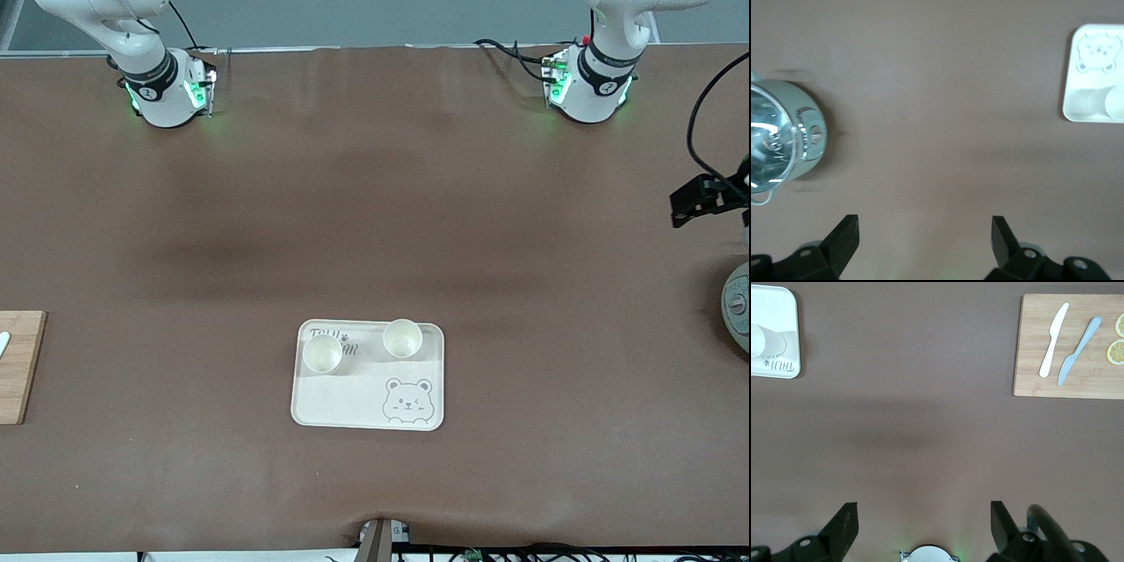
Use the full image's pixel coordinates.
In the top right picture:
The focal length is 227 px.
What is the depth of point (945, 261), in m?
0.662
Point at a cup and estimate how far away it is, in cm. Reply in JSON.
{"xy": [1115, 102], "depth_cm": 49.3}
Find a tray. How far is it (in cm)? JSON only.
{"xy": [1072, 87], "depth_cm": 54.6}
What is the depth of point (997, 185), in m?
0.609
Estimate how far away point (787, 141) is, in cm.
52.6
